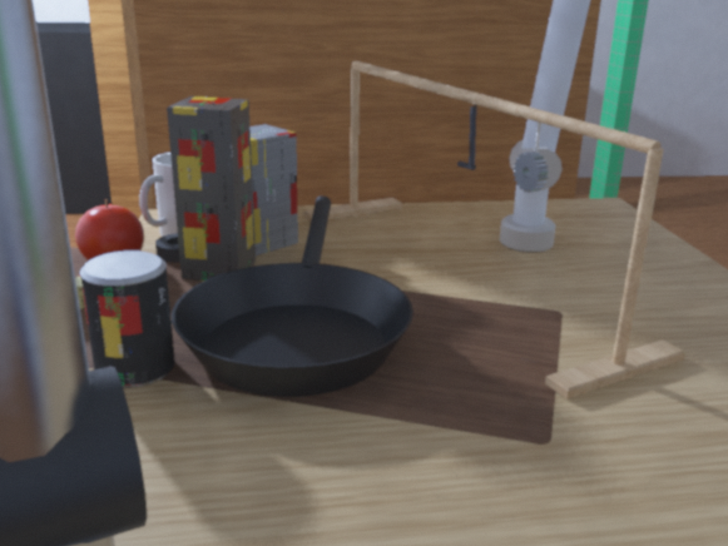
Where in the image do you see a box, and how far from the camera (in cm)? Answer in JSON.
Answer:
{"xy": [212, 185], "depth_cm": 87.5}

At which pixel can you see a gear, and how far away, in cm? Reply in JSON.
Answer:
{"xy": [530, 172], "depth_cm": 77.8}

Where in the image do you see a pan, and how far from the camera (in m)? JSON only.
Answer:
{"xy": [293, 322], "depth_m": 0.817}

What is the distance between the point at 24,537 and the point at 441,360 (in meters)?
0.485

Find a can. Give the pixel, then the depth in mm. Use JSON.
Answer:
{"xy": [129, 316], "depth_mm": 665}

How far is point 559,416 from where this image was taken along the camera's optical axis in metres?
0.664

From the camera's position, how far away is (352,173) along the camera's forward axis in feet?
3.765

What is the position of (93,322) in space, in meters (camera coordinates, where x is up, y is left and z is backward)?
(-0.044, 0.241, -0.675)

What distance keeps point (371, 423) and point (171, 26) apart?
88.4 centimetres

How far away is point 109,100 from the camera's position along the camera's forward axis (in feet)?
8.507

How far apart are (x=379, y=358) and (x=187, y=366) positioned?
0.190 m

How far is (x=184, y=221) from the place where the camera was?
0.897m

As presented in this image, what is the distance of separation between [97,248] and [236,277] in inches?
7.91

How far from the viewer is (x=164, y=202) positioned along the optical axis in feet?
3.407

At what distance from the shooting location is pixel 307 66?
1322mm

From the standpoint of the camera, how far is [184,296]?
0.777 metres

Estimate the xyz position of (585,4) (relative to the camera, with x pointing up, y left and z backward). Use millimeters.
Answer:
(332, -274, -925)

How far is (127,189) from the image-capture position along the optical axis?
271.9 cm
